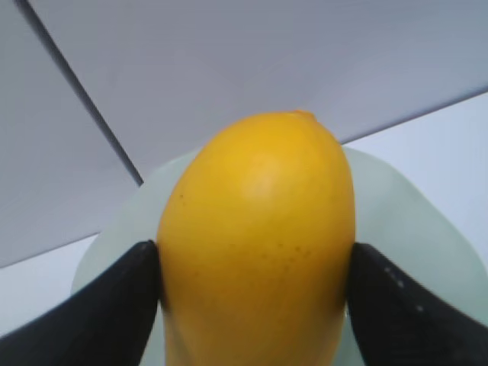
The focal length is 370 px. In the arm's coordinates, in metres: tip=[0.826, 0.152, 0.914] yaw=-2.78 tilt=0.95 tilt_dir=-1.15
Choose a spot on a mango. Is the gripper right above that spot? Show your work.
Mango: at (259, 244)
Going straight down, the gripper lands at: (251, 269)
Gap right in the picture ≈ 0.005 m
Gap up in the picture ≈ -0.004 m
Picture right, in the arm's axes = (cos(yaw), sin(yaw)) = (cos(-2.78), sin(-2.78)) = (-0.935, -0.354)
Picture up, in the arm's axes = (-sin(yaw), cos(yaw)) = (0.354, -0.935)
Move = gap right × picture right + gap up × picture up = 0.005 × (-0.935, -0.354) + (-0.004) × (0.354, -0.935) = (-0.006, 0.002) m
New position = tip + move = (0.826, 0.152) + (-0.006, 0.002) = (0.820, 0.154) m
Distance to move = √((-0.006)² + 0.002²) = 0.006 m
Lined up (within 0.02 m)? 0.006 < 0.02, so yes
